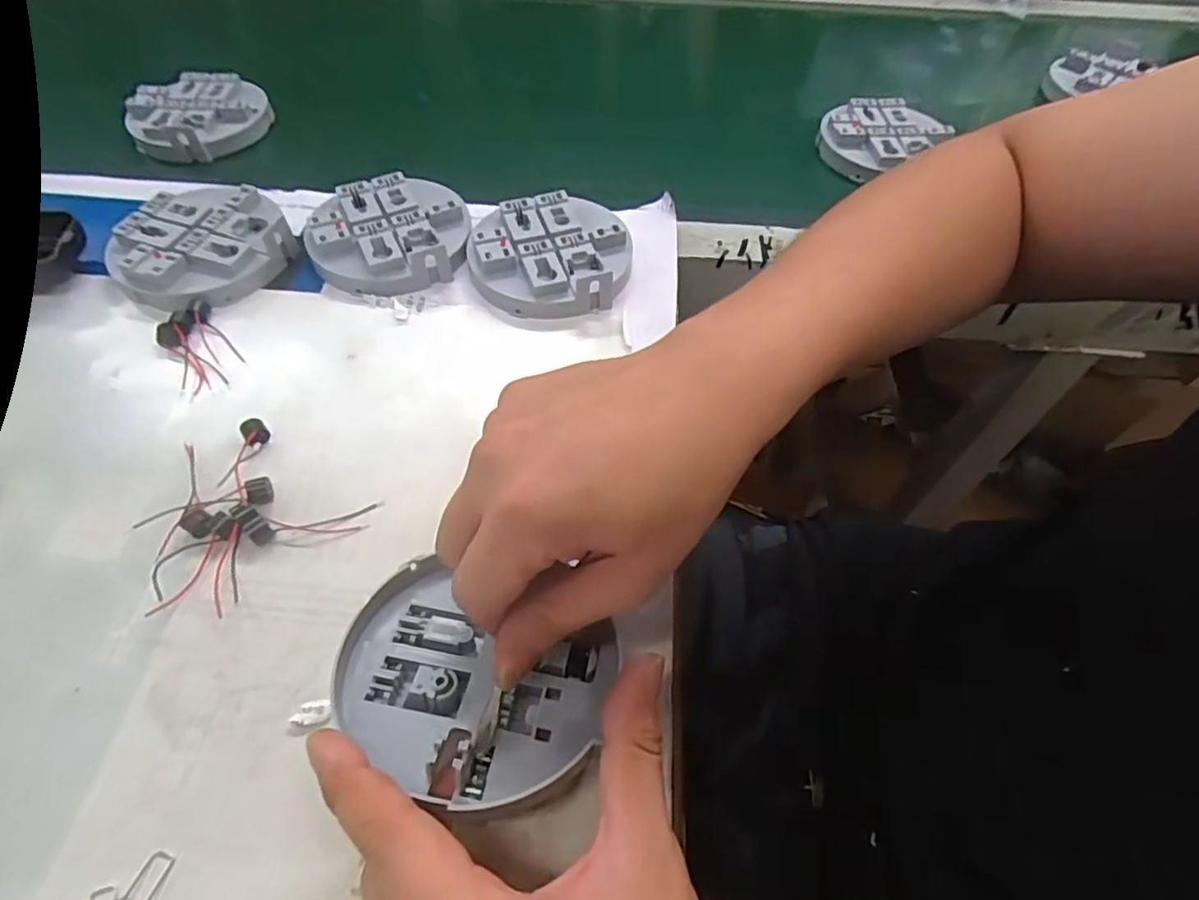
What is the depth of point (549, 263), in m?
0.381
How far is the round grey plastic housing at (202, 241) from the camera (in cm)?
39.1
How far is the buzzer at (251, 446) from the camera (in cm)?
31.2
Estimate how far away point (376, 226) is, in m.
0.392
